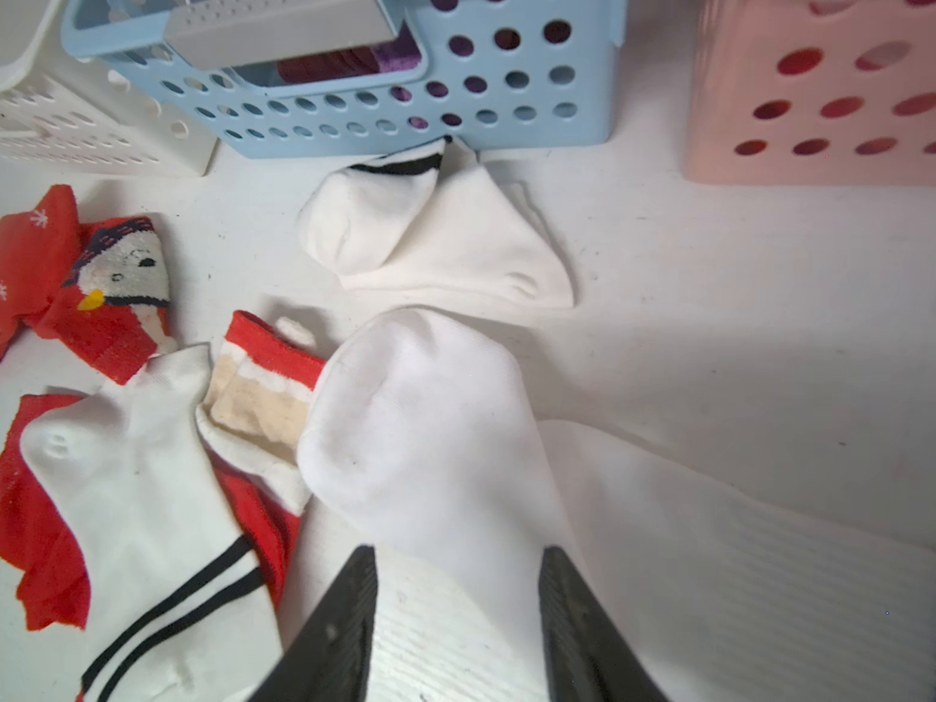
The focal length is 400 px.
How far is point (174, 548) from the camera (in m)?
0.166
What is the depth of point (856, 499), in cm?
11.4
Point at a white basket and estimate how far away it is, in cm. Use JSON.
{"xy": [59, 111], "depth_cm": 18.6}
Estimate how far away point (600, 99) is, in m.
0.137
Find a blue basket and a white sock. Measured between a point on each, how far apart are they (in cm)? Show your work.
Blue basket: pixel (529, 89), depth ≈ 13.6 cm
White sock: pixel (420, 450), depth ≈ 14.5 cm
Offset across the image ≈ 12.1 cm
Depth offset = 14.5 − 13.6 = 0.9 cm
Total distance = √(offset across the image² + depth offset²) = √(12.1² + 0.9²) = 12.1 cm
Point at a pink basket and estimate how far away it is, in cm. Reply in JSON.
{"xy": [858, 81], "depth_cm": 9.4}
